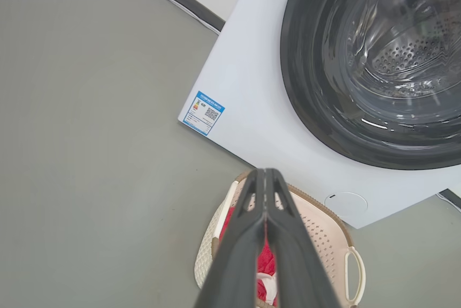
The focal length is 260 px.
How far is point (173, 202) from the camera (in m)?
0.562
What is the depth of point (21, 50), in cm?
55.6
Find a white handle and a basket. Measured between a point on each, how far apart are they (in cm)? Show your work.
White handle: at (354, 301), depth: about 48.9 cm
Basket: at (325, 227), depth: about 60.7 cm
Offset across the image: about 11.2 cm
Depth offset = 60.7 - 48.9 = 11.8 cm
Straight-line distance = sqrt(offset across the image^2 + depth offset^2) = sqrt(11.2^2 + 11.8^2) = 16.3 cm
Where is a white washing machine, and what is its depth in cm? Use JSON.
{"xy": [401, 64], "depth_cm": 50.1}
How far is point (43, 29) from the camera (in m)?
0.613
